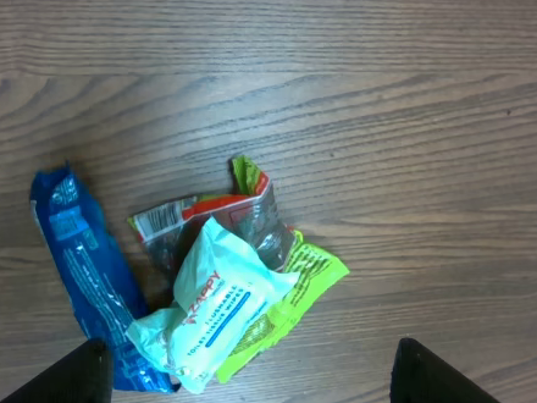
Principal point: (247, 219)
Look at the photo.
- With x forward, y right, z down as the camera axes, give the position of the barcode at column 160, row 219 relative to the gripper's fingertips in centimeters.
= [20.1, -6.3, -3.4]
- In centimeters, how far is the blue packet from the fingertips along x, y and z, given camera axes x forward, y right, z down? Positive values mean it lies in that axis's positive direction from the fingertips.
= [18.3, -10.4, 0.7]
